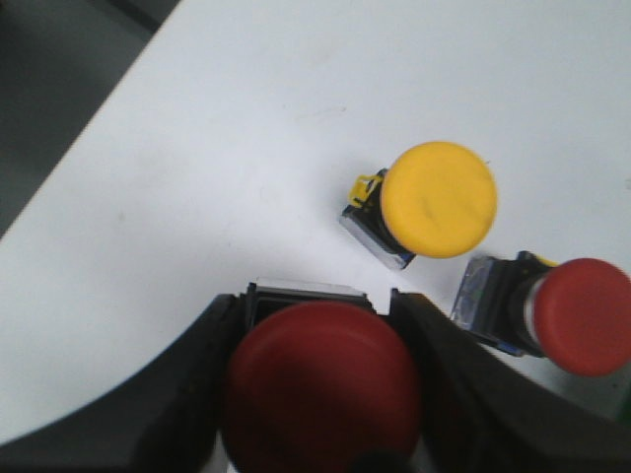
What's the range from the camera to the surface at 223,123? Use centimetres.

Its depth is about 22.1 centimetres.

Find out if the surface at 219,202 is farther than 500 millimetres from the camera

no

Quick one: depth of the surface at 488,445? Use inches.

2.8 inches or so.

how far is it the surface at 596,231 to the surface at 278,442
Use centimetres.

Just about 21.2 centimetres.

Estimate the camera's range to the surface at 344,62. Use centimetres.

About 23.2 centimetres.

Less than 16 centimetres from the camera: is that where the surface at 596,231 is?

no

